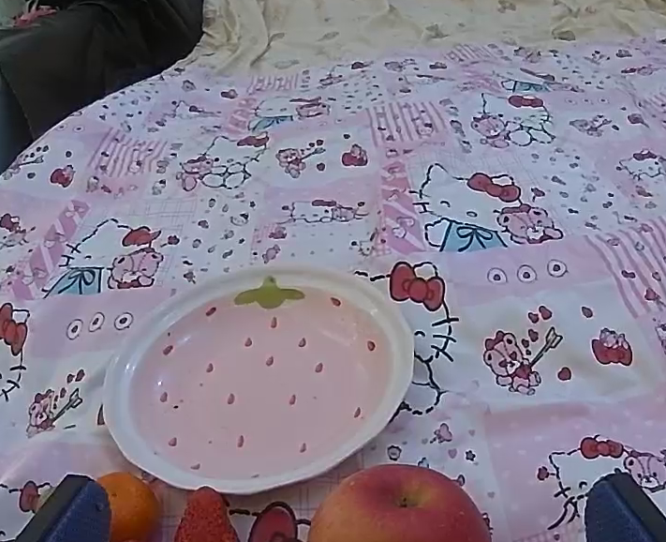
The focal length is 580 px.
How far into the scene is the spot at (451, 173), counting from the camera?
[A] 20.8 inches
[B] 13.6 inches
A
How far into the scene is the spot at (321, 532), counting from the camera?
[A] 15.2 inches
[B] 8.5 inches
B
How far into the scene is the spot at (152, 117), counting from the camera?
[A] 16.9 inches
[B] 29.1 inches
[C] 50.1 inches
B
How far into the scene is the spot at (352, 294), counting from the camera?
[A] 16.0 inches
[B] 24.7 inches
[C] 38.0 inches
A
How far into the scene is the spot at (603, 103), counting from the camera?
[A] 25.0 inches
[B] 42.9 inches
A
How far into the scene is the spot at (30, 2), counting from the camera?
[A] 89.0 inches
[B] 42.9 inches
B
